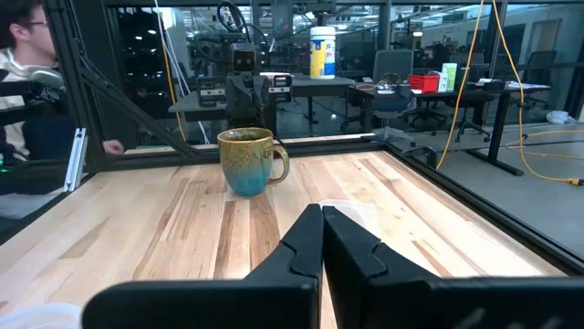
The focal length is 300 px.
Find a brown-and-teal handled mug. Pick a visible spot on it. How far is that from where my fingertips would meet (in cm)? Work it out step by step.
Where the fingertips would meet: pixel (325, 216), depth: about 10.9 cm
Brown-and-teal handled mug: pixel (248, 147), depth: about 50.2 cm
Ahead = object depth - fingertip depth = 50.2 - 10.9 = 39.3 cm
Right of the fingertips: about -9.3 cm
Down from the fingertips: about -5.0 cm
Straight-line distance = sqrt(ahead^2 + right^2 + down^2) = sqrt(39.3^2 + (-9.3)^2 + (-5.0)^2) = 40.7 cm
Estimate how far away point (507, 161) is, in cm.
298.6
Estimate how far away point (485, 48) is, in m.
3.43
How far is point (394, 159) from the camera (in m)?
0.73
